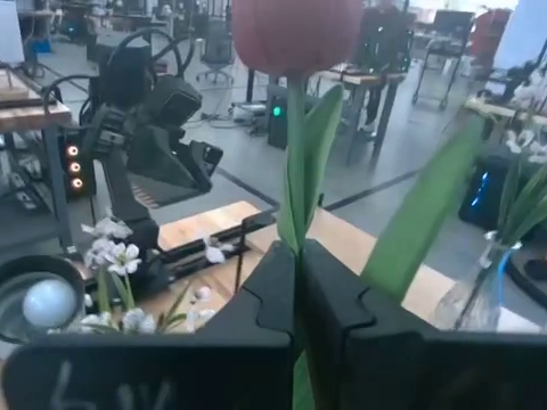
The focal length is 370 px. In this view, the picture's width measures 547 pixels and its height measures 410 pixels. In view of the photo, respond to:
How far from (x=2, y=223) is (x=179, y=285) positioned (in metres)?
1.94

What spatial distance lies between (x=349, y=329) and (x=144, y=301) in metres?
0.65

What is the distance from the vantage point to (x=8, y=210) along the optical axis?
7.074 feet

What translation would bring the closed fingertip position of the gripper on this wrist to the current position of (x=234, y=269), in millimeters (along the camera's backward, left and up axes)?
(-651, 86, -116)

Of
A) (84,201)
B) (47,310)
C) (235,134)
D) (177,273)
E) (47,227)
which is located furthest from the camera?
(235,134)

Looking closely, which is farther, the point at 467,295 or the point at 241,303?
the point at 467,295

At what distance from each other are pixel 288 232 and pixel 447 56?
4870 mm

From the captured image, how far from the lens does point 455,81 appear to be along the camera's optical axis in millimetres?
4259

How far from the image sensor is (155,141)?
15.74 inches

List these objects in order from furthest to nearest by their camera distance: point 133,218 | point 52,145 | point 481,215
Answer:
point 481,215 > point 52,145 > point 133,218

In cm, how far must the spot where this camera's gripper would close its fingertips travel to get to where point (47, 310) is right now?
40.1

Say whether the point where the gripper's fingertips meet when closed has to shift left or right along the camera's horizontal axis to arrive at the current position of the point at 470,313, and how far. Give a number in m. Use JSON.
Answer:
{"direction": "right", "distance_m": 0.225}

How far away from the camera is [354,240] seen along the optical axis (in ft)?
2.10

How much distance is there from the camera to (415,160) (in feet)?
12.69

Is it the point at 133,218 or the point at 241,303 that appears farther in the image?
the point at 133,218

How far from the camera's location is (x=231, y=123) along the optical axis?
410.3 cm

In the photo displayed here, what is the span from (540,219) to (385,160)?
3503mm

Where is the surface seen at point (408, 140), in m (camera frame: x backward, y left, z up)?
(-4.345, -1.554, 0.747)

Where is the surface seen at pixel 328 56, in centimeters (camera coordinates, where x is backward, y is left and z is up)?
(-9.2, -1.4, 3.7)

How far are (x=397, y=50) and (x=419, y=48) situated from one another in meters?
1.02

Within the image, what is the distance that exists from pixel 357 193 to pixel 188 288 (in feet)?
8.12

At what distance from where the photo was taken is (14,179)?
7.565 feet

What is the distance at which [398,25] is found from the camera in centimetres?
346.3

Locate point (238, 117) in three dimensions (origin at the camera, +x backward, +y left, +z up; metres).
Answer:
(-4.192, 0.406, 1.002)

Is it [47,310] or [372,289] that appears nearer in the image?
[372,289]

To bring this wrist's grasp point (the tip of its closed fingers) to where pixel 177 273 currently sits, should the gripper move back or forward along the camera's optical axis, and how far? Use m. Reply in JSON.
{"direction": "forward", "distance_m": 0.596}

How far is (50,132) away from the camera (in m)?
1.55
